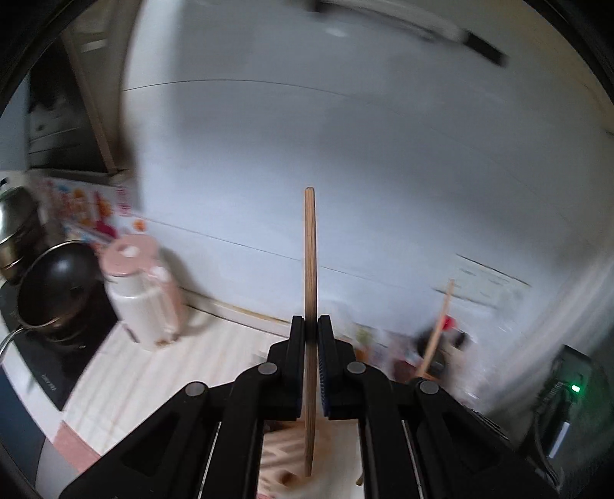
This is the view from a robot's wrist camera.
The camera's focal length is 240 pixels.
Point to the pink-lidded white jug, then give the depth in inches. 140,291, 14 inches
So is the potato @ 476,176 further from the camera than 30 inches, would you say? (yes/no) I can't answer that: there isn't a potato in the photo.
How far away does the counter @ 161,369 sit from the point where this was shot? A rough figure will do. Seen from the camera, the counter @ 161,369 lies at a depth of 16 inches.
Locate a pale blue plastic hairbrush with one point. The camera can't see the pale blue plastic hairbrush from here.
Report the point-to-point distance between the plain wooden chopstick @ 310,245 and the surface at 369,239. A rough figure will do. Straight-line distance, the plain wooden chopstick @ 310,245 to the surface at 369,239: 11 inches.
Locate the white wall with one point. 345,134
